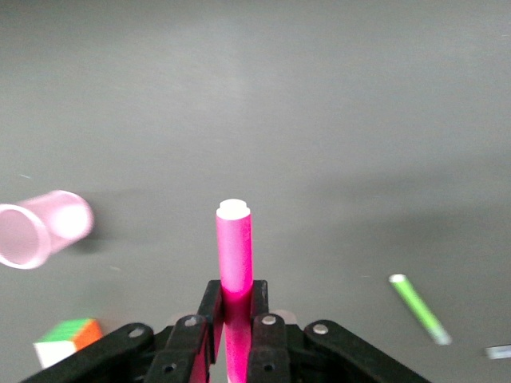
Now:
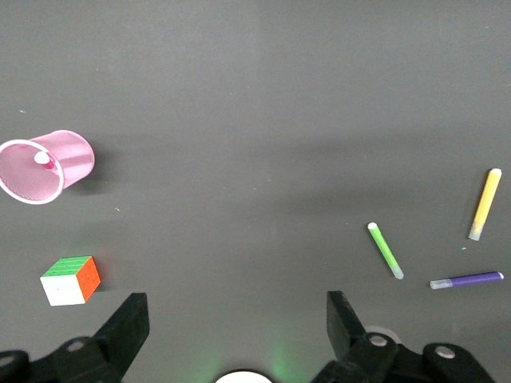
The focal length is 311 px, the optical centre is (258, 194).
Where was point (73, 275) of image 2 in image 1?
[67, 341]
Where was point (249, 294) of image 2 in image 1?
hidden
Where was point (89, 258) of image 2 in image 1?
[88, 320]
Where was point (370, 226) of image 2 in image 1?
[393, 278]
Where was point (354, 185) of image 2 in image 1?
[369, 230]
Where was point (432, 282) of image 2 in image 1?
[491, 349]
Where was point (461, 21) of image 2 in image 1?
[471, 32]
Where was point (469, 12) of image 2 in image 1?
[478, 22]
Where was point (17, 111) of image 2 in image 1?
[22, 176]
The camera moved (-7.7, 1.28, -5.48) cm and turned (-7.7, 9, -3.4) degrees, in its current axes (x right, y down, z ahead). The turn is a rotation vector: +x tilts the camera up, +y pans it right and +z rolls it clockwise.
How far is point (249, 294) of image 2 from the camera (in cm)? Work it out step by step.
Match in image 1: hidden, so can't triangulate
Depth by eye ≈ 60.4 cm
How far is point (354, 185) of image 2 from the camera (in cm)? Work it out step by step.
Match in image 1: (369, 230)
Lens distortion: small
With the camera's turn undone = (369, 230) rotated by (7.7, -9, 3.4) degrees = (315, 192)
Parallax in x = 315 − 354 = -39 px
Pixels from centre = 315 − 258 = 57 px
Depth = (focal length × move right − pixels from centre × move ahead) / parallax = (311 × (-7.7) − 57 × (-5.48)) / (-39) = (-2394.7 − (-312.36)) / (-39) = -2082.34 / (-39) = 53.4 cm
